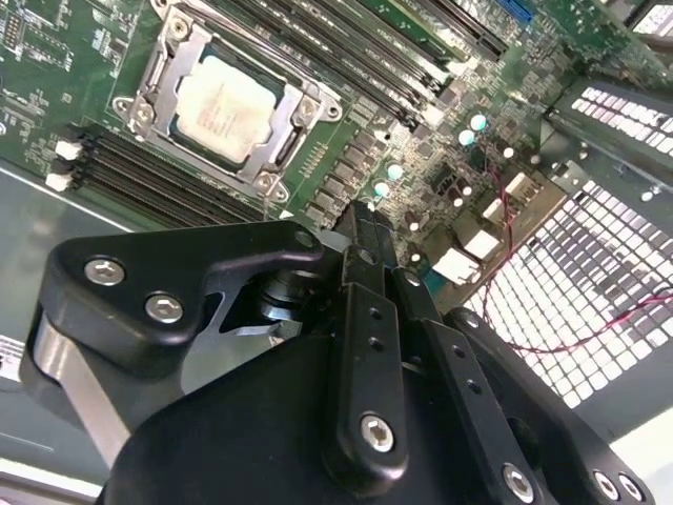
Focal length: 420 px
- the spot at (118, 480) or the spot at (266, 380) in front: The spot at (118, 480)
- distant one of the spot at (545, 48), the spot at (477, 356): The spot at (545, 48)
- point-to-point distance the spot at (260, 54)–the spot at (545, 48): 13.9 cm
